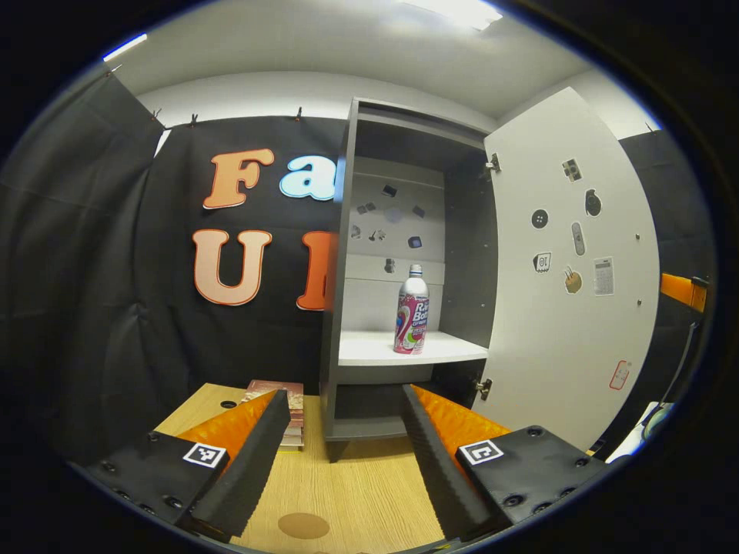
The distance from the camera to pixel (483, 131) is 50 cm.
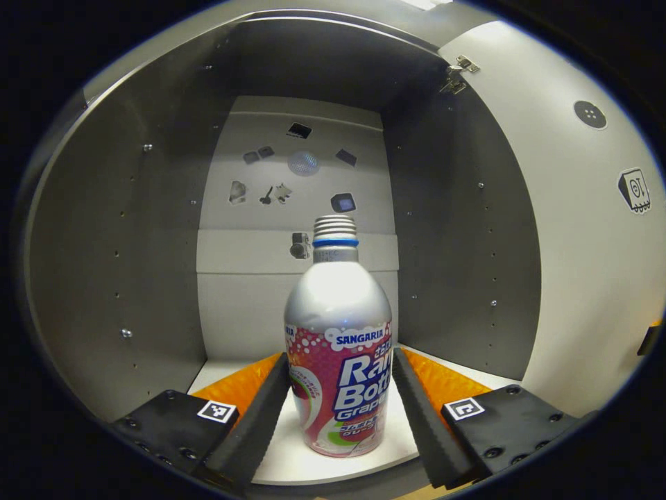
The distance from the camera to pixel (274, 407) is 9 cm.
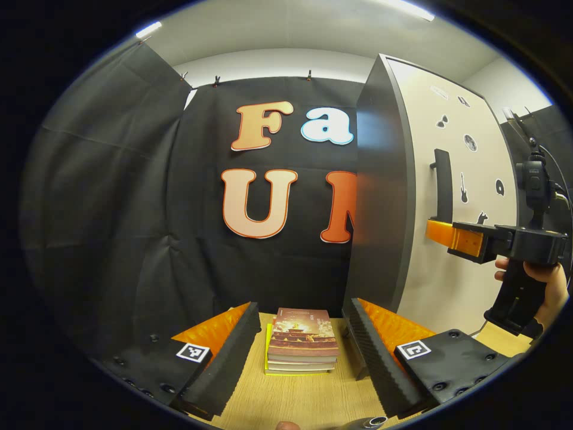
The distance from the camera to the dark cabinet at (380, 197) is 37 cm.
